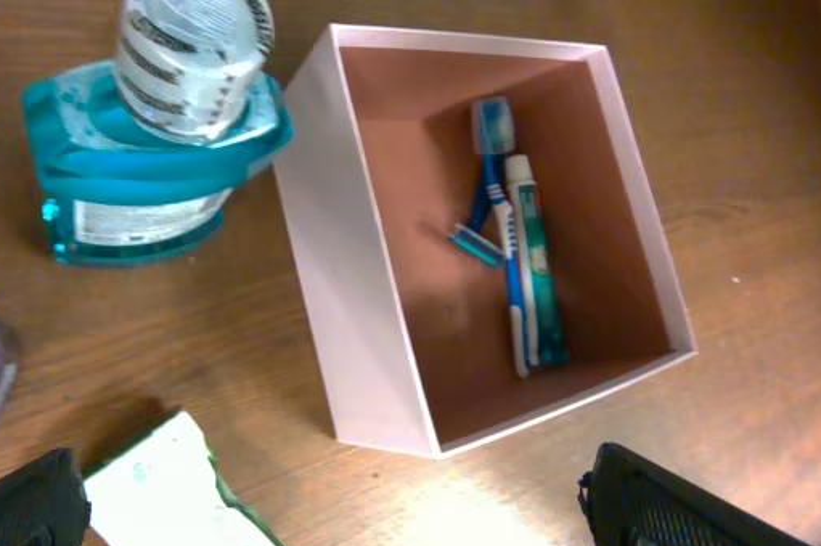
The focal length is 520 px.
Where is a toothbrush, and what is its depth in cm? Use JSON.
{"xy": [490, 111], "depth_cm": 34.6}
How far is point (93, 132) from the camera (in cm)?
13.7
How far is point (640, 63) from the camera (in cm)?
49.7
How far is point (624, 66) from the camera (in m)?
0.484
